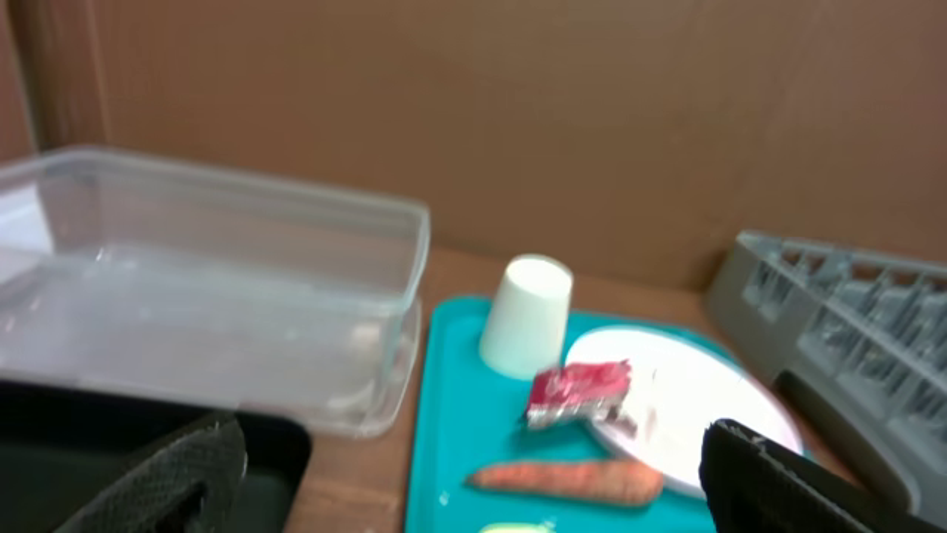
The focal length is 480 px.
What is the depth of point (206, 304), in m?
0.293
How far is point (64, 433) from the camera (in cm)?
27.0
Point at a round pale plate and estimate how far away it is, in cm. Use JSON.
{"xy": [702, 391], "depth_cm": 42.3}
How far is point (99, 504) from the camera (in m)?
0.060
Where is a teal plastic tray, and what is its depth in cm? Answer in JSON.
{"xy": [468, 434], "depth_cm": 34.0}
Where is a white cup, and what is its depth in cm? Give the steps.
Location: (524, 332)
Opposite edges: (514, 376), (543, 257)
Size in the image = √((543 − 514)² + (376 − 257)²) = 122 px
Physical size ≈ 10.5 cm
Distance = focal length × physical size / size in the image = 480 × 10.5 / 122 = 41.3 cm
